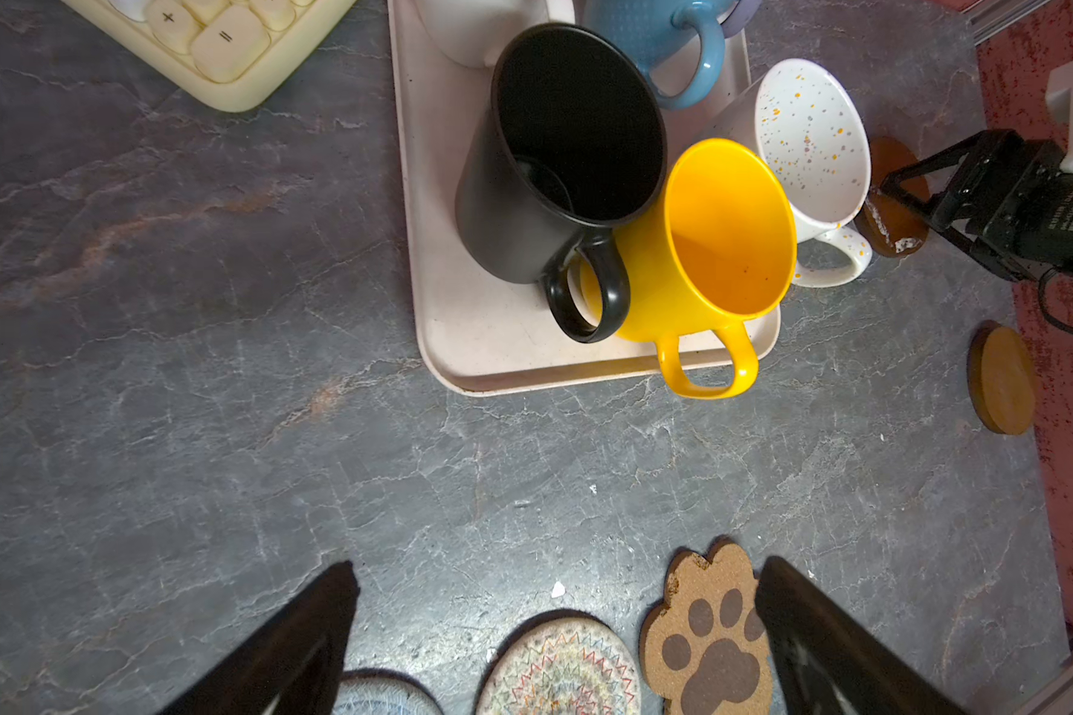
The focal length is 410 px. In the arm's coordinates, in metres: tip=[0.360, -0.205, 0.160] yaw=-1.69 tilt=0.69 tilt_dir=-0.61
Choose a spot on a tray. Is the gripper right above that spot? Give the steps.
Tray: pixel (495, 346)
Going straight down, the gripper lands at: (456, 479)
Gap right in the image ~ 0.020 m
Gap up in the image ~ 0.072 m
Image right, in the arm's axes = (cos(yaw), sin(yaw)) = (cos(-1.69), sin(-1.69)) = (-0.119, -0.993)
Image up, in the arm's axes = (-sin(yaw), cos(yaw)) = (0.993, -0.119)
Move = gap right * image right + gap up * image up = 0.020 * (-0.119, -0.993) + 0.072 * (0.993, -0.119) = (0.069, -0.028) m
Target = tip + move = (0.360, -0.205) + (0.069, -0.028) = (0.429, -0.233) m
Distance to move = sqrt(0.069**2 + (-0.028)**2) = 0.074 m
Lined up (within 0.02 m)? 0.074 >= 0.02, so no
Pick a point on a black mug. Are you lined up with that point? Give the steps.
Black mug: pixel (575, 162)
Going straight down, the gripper lands at: (456, 479)
Gap right in the image ~ 0.059 m
Gap up in the image ~ 0.172 m
Image right, in the arm's axes = (cos(yaw), sin(yaw)) = (cos(-1.69), sin(-1.69)) = (-0.119, -0.993)
Image up, in the arm's axes = (-sin(yaw), cos(yaw)) = (0.993, -0.119)
Move = gap right * image right + gap up * image up = 0.059 * (-0.119, -0.993) + 0.172 * (0.993, -0.119) = (0.164, -0.079) m
Target = tip + move = (0.360, -0.205) + (0.164, -0.079) = (0.524, -0.284) m
Distance to move = sqrt(0.164**2 + (-0.079)**2) = 0.182 m
Lined up (within 0.02 m)? 0.182 >= 0.02, so no
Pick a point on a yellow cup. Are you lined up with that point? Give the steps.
Yellow cup: pixel (744, 248)
Going straight down, the gripper lands at: (456, 479)
Gap right in the image ~ 0.143 m
Gap up in the image ~ 0.120 m
Image right, in the arm's axes = (cos(yaw), sin(yaw)) = (cos(-1.69), sin(-1.69)) = (-0.119, -0.993)
Image up, in the arm's axes = (-sin(yaw), cos(yaw)) = (0.993, -0.119)
Move = gap right * image right + gap up * image up = 0.143 * (-0.119, -0.993) + 0.120 * (0.993, -0.119) = (0.102, -0.156) m
Target = tip + move = (0.360, -0.205) + (0.102, -0.156) = (0.462, -0.361) m
Distance to move = sqrt(0.102**2 + (-0.156)**2) = 0.186 m
Lined up (within 0.02 m)? 0.186 >= 0.02, so no
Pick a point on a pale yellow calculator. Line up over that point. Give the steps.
Pale yellow calculator: pixel (225, 41)
Going straight down, the gripper lands at: (456, 479)
Gap right in the image ~ -0.115 m
Gap up in the image ~ 0.196 m
Image right, in the arm's axes = (cos(yaw), sin(yaw)) = (cos(-1.69), sin(-1.69)) = (-0.119, -0.993)
Image up, in the arm's axes = (-sin(yaw), cos(yaw)) = (0.993, -0.119)
Move = gap right * image right + gap up * image up = -0.115 * (-0.119, -0.993) + 0.196 * (0.993, -0.119) = (0.208, 0.091) m
Target = tip + move = (0.360, -0.205) + (0.208, 0.091) = (0.568, -0.114) m
Distance to move = sqrt(0.208**2 + 0.091**2) = 0.227 m
Lined up before moving (within 0.02 m)? 0.227 >= 0.02, so no
